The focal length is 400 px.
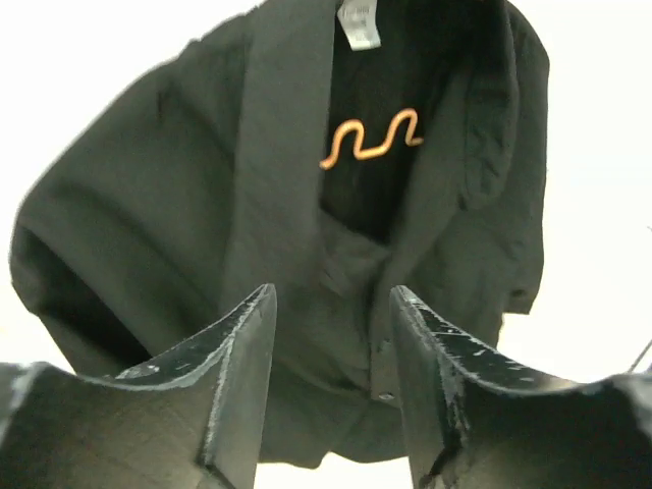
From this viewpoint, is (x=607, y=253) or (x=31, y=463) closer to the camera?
(x=31, y=463)

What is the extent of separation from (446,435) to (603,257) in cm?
64.5

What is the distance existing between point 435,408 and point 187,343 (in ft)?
0.19

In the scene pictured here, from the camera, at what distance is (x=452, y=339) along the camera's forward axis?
93mm

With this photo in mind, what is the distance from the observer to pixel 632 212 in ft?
1.96

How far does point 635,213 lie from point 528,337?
0.27m

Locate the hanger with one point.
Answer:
(373,153)

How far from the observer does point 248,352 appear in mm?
101

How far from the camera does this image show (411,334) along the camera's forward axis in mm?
107

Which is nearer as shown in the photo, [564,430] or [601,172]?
[564,430]

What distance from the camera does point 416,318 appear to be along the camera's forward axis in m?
0.11

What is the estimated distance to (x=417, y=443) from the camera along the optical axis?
0.10m

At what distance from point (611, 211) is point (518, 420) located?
69.1 centimetres

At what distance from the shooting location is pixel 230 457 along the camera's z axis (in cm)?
8.6

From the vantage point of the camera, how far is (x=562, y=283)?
572 millimetres

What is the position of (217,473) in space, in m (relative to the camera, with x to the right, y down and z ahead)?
(-0.022, 0.045, 0.077)

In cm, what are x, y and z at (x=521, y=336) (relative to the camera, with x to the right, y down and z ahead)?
(25.5, 12.3, 53.0)

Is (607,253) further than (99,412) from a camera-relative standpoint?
Yes
